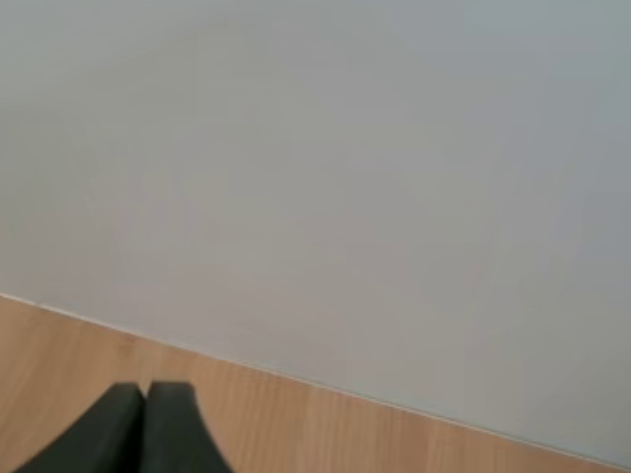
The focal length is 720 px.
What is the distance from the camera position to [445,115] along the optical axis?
36.0 cm

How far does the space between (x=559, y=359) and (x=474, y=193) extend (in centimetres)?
13.4

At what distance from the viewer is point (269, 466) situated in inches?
17.72

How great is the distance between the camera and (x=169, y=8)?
1.124 ft

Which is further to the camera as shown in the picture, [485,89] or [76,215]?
[76,215]

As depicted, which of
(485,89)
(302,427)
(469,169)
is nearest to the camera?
(485,89)

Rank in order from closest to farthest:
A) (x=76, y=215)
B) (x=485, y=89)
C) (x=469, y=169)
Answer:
(x=485, y=89)
(x=469, y=169)
(x=76, y=215)

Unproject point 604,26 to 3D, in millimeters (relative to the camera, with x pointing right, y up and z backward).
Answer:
(124, 91, -323)

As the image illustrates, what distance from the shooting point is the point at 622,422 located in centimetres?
48.0

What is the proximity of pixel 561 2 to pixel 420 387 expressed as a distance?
26.7 centimetres

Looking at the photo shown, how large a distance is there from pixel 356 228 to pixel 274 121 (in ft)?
0.26

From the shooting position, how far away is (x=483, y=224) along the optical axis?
15.69 inches

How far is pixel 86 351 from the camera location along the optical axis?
482 mm

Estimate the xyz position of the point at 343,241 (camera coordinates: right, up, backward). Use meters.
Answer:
(0.015, -0.002, -0.420)

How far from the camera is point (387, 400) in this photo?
504 millimetres

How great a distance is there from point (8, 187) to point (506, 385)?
13.41 inches

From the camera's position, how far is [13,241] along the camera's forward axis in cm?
46.3

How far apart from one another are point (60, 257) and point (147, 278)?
61 millimetres

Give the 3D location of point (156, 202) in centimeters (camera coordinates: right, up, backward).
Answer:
(-9.6, 2.1, -42.3)

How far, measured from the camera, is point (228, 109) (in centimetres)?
37.5

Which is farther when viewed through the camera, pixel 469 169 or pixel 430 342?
pixel 430 342

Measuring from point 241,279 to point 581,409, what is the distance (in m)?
0.23

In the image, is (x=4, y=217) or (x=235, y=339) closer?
(x=4, y=217)
